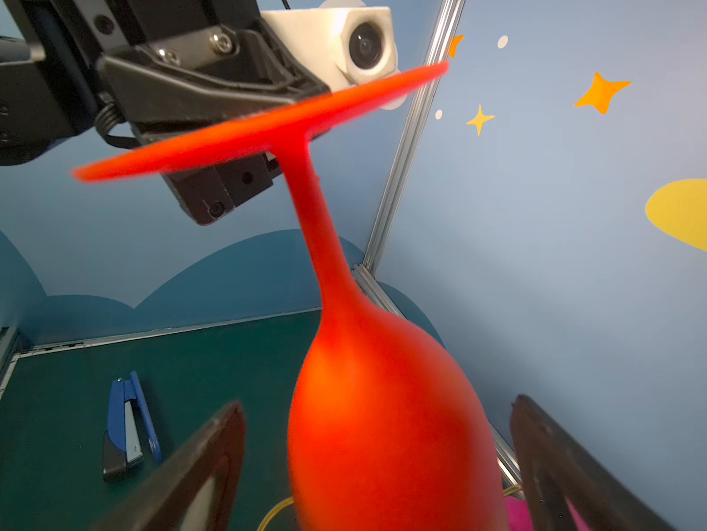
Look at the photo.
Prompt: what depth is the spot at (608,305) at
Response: approx. 41.2 cm

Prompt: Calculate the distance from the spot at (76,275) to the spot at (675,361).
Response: approx. 94.5 cm

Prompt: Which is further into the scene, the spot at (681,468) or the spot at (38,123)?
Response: the spot at (681,468)

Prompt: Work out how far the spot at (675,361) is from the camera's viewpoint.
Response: approx. 35.9 cm

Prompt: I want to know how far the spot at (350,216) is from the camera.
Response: approx. 78.7 cm

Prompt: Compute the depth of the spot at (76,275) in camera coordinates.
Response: approx. 58.3 cm

